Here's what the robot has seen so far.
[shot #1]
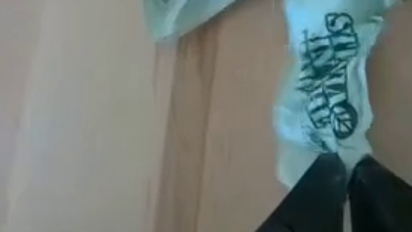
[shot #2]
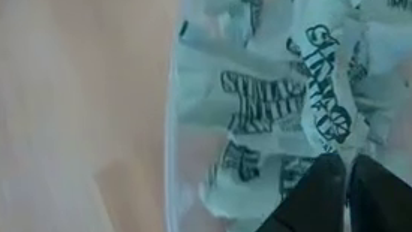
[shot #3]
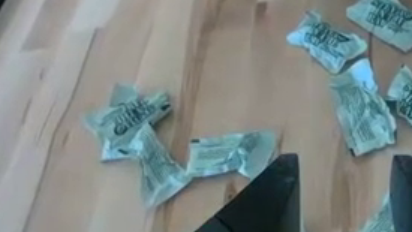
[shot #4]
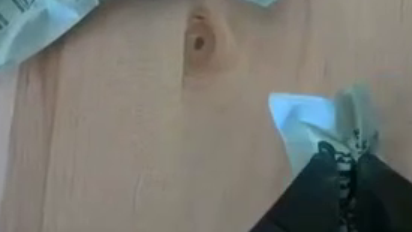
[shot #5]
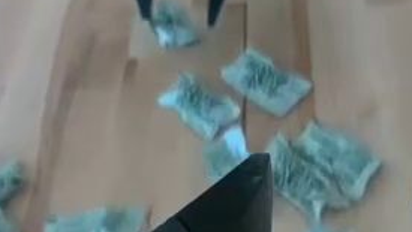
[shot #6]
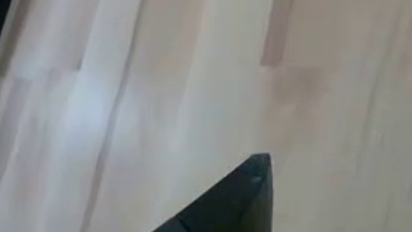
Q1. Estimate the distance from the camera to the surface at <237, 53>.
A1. 25.0 cm

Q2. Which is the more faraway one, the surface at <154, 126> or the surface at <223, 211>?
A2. the surface at <154, 126>

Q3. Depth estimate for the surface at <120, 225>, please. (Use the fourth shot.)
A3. 12.0 cm

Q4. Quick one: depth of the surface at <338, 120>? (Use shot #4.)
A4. 10.4 cm

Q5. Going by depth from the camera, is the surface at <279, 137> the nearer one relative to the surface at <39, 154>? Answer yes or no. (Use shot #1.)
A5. yes

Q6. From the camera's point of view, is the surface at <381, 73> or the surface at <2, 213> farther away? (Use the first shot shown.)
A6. the surface at <2, 213>

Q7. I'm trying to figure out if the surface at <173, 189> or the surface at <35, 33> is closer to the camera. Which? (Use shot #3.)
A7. the surface at <173, 189>

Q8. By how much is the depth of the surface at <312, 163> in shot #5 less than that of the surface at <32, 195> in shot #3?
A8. 8.3 cm

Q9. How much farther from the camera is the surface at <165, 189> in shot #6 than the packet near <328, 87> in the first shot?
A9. 14.9 cm

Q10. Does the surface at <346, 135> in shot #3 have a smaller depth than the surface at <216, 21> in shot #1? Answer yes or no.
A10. no

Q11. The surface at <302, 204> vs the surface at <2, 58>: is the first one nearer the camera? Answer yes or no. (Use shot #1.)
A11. yes

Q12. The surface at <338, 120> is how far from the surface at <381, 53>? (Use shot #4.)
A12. 2.1 cm

